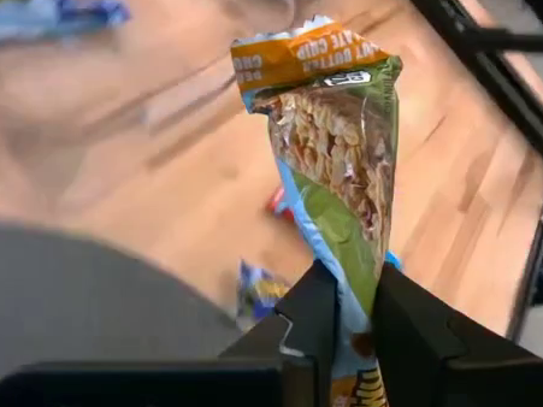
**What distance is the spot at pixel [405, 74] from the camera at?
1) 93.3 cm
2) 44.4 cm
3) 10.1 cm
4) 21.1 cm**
2)

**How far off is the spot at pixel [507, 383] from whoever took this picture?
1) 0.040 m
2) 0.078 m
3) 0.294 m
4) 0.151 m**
1)

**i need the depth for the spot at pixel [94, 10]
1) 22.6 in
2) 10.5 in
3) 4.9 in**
2)

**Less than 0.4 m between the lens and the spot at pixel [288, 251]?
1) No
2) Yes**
2)

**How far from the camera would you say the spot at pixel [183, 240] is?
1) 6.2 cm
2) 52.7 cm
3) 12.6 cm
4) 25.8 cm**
4)

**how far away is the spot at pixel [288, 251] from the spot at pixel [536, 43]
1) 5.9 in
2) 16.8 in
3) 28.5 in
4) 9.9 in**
2)

